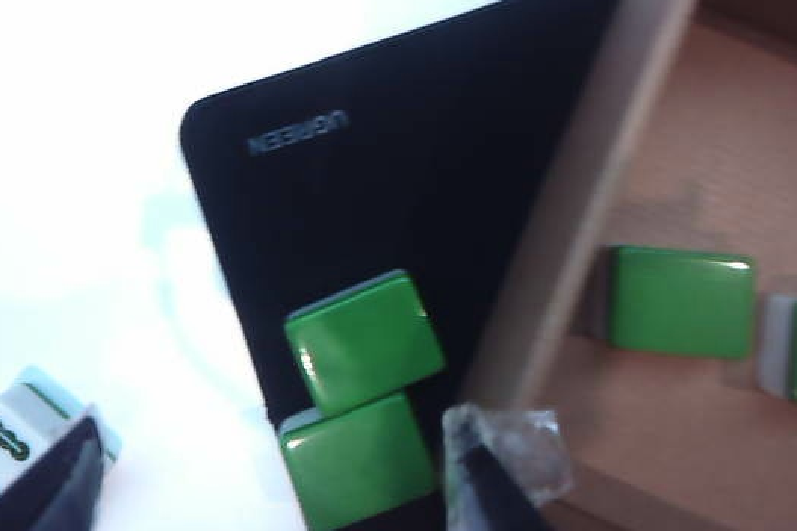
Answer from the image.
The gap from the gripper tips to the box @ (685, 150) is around 19.8 cm.
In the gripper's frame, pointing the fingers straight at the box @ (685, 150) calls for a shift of 12.7 cm right and 3.0 cm down.
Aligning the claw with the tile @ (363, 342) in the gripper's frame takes 1.5 cm right and 7.4 cm down.
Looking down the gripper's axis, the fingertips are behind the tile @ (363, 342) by 9.9 cm.
